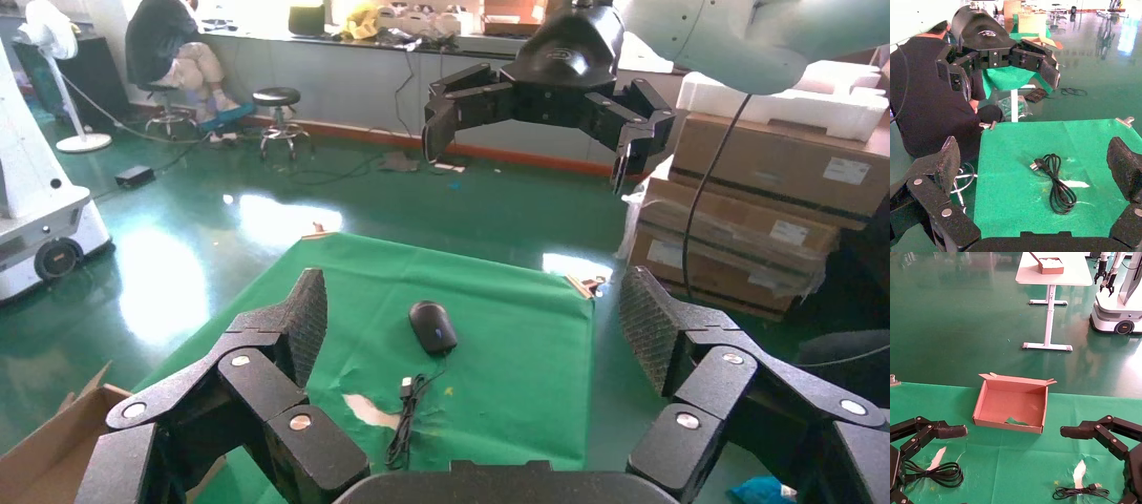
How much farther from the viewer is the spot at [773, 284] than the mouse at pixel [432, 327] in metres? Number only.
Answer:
1.17
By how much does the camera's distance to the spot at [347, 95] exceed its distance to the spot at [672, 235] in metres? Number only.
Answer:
1.75
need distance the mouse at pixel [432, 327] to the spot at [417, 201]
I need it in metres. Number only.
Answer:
2.44
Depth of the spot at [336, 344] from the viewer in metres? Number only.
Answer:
0.71
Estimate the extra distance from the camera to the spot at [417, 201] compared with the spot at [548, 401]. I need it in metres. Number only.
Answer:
2.46
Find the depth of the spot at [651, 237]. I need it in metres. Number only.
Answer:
2.05
